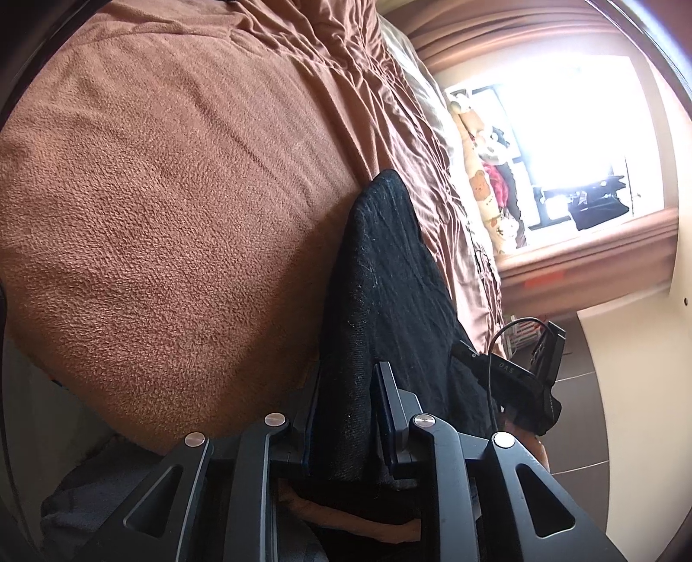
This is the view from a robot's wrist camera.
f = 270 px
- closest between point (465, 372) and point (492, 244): point (465, 372)
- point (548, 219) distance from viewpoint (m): 1.99
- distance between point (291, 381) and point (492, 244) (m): 1.83
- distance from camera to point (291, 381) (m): 0.13
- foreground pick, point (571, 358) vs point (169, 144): point (169, 144)
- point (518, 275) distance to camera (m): 1.57
